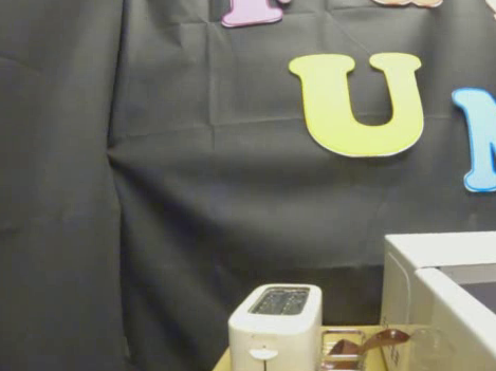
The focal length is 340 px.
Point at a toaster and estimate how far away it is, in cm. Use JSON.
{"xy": [276, 345], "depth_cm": 45.8}
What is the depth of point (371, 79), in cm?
74.4
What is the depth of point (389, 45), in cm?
72.5
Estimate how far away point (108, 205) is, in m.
0.802
